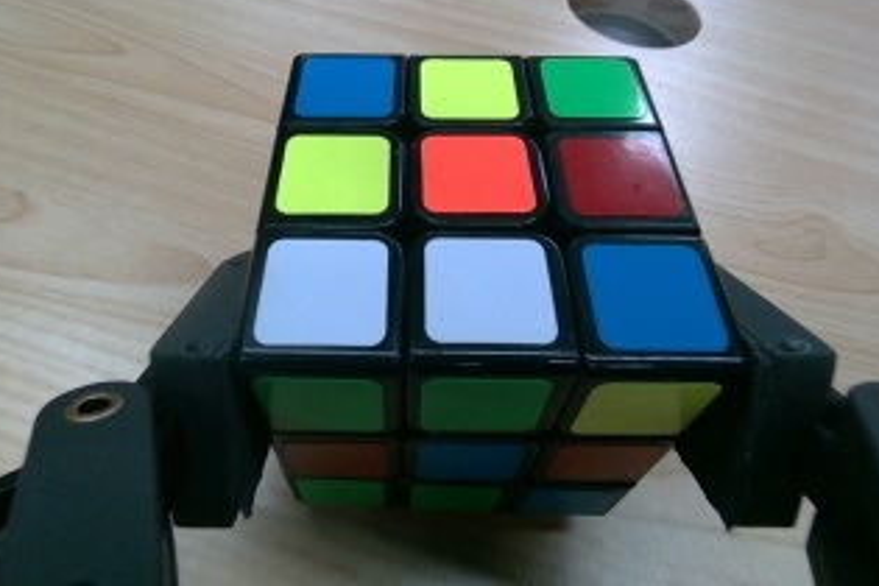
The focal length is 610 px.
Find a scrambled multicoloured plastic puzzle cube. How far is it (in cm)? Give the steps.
Location: (489, 341)
Edges: (250, 281), (719, 286)
Span in pixels = sqrt((719 - 250)^2 + (286 - 281)^2) = 469 px
Real span: about 5.4 cm
Depth = focal length * real span / span in pixels = 610 * 5.4 / 469 = 7.0 cm
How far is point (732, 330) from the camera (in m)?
0.067
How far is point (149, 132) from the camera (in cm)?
16.8
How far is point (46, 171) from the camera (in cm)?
15.7
